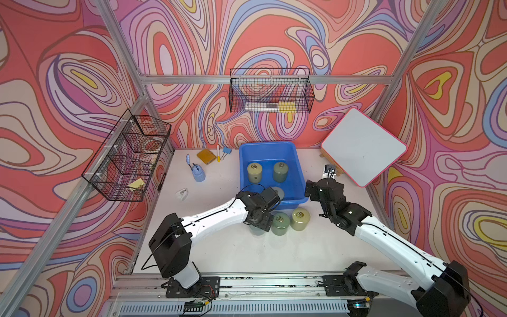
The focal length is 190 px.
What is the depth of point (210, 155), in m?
1.18
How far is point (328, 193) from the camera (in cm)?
58.6
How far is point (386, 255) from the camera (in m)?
0.49
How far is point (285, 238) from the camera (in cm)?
87.8
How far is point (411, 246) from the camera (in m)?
0.46
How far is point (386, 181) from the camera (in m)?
0.98
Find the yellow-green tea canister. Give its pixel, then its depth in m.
(300, 216), 0.836 m
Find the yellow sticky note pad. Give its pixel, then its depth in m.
(207, 157), 1.173 m
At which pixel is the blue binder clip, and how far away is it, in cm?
(226, 150), 120.7 cm
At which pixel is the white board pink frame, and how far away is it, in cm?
(362, 149), 114.3 cm
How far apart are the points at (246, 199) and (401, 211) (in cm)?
77.1
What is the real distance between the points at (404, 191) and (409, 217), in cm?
11.3
